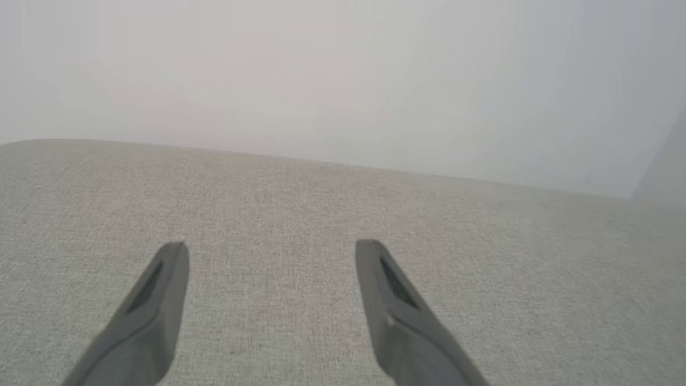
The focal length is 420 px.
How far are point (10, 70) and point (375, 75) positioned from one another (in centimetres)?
56.8

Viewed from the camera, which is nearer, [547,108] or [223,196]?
[223,196]

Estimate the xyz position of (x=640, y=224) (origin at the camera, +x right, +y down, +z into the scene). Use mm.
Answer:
(316, 33, 494)

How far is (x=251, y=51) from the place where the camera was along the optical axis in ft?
2.03

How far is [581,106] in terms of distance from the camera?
0.75m

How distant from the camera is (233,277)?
292 mm

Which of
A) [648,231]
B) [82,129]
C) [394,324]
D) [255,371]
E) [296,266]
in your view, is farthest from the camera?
[82,129]

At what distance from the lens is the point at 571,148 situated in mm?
785

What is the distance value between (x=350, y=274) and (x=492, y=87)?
1.659 feet

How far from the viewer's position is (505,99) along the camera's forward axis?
72.0 centimetres

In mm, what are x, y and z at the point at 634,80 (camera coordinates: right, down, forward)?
(466, -183, 737)

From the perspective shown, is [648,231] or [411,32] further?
[411,32]

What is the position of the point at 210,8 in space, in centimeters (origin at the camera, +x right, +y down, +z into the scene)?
(-18.9, -26.7, 57.9)

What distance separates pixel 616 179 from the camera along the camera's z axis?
2.726ft

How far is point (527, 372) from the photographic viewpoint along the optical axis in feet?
0.90

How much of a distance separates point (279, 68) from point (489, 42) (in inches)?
12.61

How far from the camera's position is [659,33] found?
70.3 cm

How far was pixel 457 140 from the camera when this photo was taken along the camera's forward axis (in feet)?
2.44

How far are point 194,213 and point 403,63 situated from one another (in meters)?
0.44

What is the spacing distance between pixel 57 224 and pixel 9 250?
0.134 feet

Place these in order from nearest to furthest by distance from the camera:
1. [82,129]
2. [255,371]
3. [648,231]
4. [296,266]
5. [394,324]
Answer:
[394,324], [255,371], [296,266], [648,231], [82,129]

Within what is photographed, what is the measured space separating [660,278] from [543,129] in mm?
408

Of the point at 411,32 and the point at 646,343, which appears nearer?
the point at 646,343
